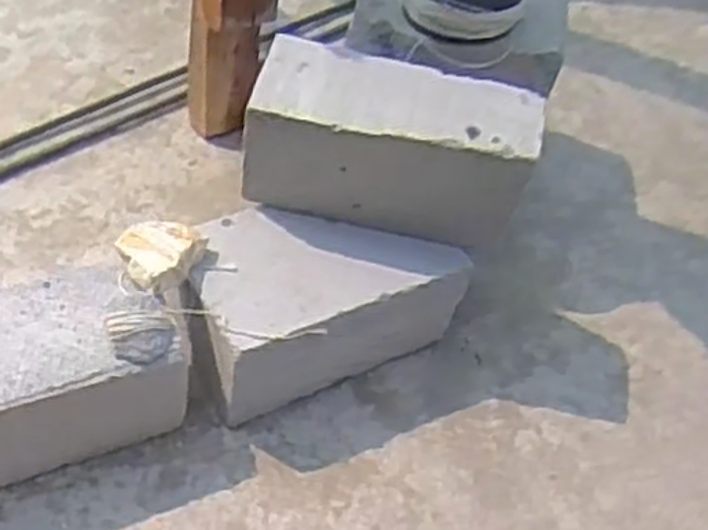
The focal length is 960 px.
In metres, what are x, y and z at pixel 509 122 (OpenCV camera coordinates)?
(0.101, -0.096, 0.707)

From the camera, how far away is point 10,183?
87.4 centimetres

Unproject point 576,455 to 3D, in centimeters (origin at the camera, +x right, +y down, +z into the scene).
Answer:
(16.4, 14.6, 76.7)

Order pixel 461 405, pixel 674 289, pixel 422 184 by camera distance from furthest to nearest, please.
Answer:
pixel 674 289
pixel 461 405
pixel 422 184

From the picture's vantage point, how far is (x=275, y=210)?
771 millimetres

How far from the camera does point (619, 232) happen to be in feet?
3.115

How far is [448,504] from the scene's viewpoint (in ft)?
2.360

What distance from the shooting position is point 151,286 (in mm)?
663

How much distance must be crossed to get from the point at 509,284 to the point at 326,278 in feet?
0.746

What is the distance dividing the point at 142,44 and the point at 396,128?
0.469 metres

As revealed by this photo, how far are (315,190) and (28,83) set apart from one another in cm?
41.6

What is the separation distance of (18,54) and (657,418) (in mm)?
715

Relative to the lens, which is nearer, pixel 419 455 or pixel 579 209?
pixel 419 455

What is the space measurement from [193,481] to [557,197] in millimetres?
448

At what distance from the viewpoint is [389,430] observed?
29.77 inches

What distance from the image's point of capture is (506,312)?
85.9cm

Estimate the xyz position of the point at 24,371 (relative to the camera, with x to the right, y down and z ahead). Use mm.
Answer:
(-219, 70, 610)

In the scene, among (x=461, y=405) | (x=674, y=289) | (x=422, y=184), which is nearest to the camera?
(x=422, y=184)

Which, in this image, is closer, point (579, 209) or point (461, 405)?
point (461, 405)

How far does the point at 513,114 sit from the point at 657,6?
1.899 feet

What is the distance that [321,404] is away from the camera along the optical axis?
0.767 m

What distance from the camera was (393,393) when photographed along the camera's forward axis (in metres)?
0.783
